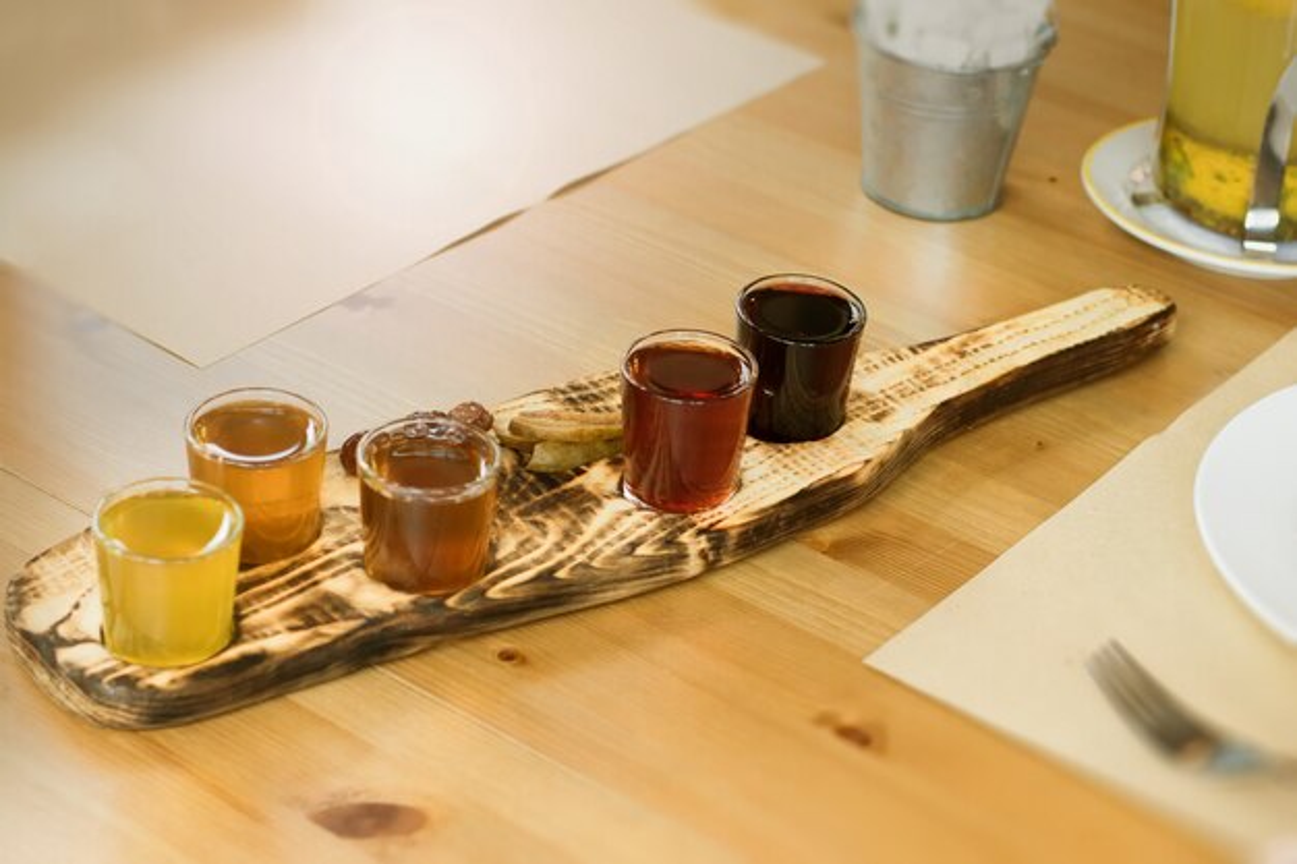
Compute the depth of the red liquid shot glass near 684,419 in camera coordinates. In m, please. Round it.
Around 1.00 m
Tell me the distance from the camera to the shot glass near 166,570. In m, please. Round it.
Around 0.90 m
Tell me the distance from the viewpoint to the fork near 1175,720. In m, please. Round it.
Around 0.95 m
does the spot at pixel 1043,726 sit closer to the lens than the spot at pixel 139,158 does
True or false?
True
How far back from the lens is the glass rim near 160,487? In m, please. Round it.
Around 0.94 m
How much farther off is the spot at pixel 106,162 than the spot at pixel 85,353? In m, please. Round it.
Around 0.17 m
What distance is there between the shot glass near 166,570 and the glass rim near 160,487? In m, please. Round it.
Around 0.04 m
